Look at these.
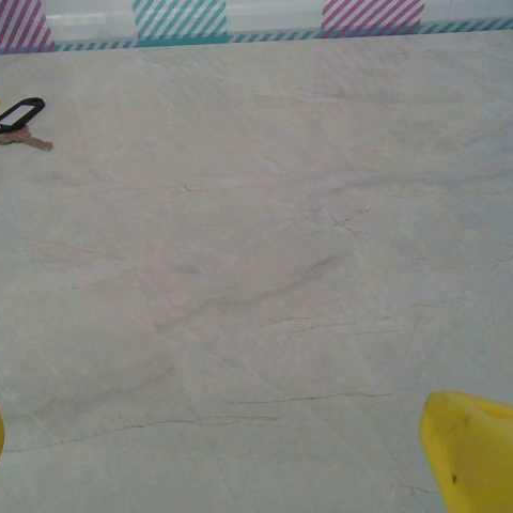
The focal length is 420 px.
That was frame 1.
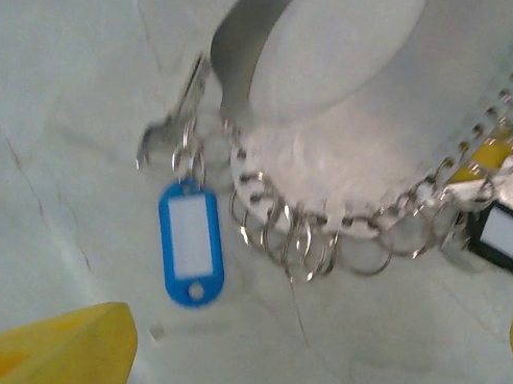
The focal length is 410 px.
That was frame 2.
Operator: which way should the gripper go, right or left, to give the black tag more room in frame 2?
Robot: left
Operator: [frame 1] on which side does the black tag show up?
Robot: left
